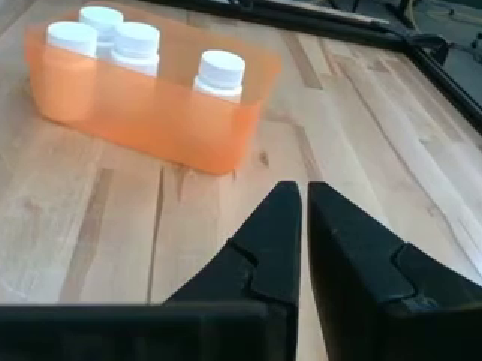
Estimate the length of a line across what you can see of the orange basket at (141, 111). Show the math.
True size ~ 17.9 cm
Opposite edges: (25, 41), (258, 118)
Apparent size = sqrt((258 - 25)**2 + (118 - 41)**2) = 245 px
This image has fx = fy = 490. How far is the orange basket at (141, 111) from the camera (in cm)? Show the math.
Depth = focal length * true size / apparent size = 490 * 17.9 / 245 = 35.8 cm
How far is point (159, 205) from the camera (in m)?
0.329
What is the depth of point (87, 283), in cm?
26.1
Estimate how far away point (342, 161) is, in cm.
43.9
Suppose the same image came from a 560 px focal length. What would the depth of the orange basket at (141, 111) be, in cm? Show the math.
Depth = focal length * true size / apparent size = 560 * 17.9 / 245 = 40.9 cm
